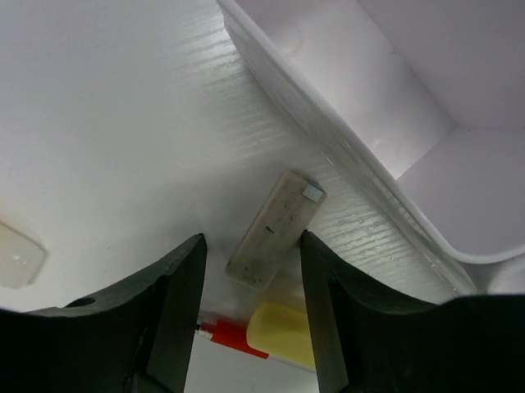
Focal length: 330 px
**Question:** the move from the red pencil at 234,337 to the white eraser at 275,228 in camera left/right, up/down, forward/back? A rough figure will do.
**Answer:** 2 centimeters to the right, 5 centimeters up, 1 centimeter back.

**Question:** Is the white eraser narrow enough for the jaws at an opening of 0.98 centimeters? (Y/N)
**Answer:** N.

